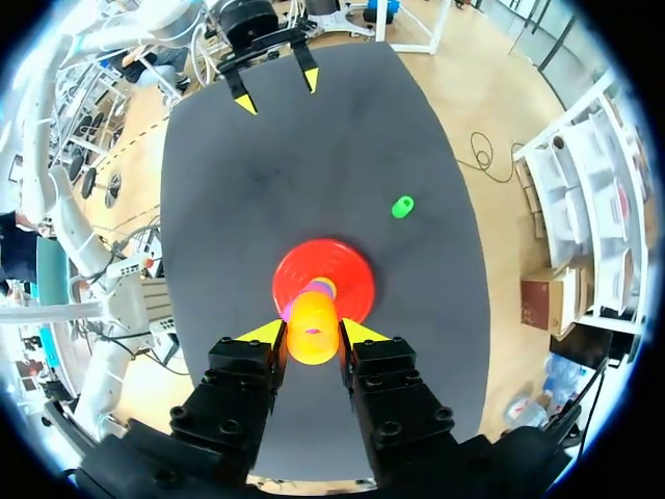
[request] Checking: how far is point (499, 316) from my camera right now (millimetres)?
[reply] Roughly 936 mm.
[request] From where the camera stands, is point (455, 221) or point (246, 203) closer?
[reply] Point (455, 221) is closest.
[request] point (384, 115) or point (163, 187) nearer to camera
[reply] Looks like point (384, 115).
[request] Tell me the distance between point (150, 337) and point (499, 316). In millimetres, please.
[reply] ~1654 mm
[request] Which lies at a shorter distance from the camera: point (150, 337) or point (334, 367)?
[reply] point (334, 367)
